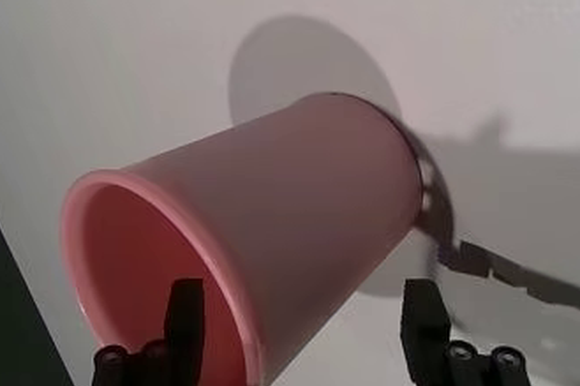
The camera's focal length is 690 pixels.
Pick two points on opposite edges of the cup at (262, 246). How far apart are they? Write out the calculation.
True size ≈ 5.6 cm
Edges: (158, 155), (336, 310)
Apparent size = √((336 − 158)² + (310 − 155)²) = 236 px
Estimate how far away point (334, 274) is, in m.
0.16
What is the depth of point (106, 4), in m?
0.27
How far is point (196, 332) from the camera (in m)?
0.15
